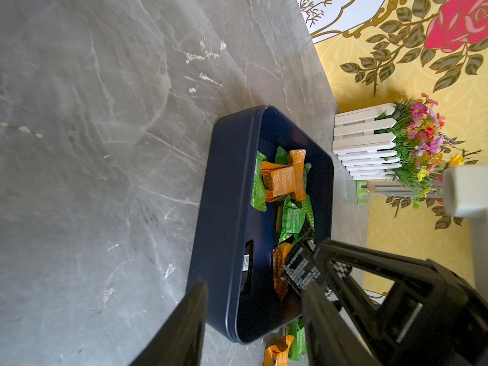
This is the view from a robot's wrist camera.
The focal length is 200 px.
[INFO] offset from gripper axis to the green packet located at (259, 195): 1cm to the right, 4cm down
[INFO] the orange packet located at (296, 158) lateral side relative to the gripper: right
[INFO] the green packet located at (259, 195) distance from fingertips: 14cm
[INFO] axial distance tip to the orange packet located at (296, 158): 20cm
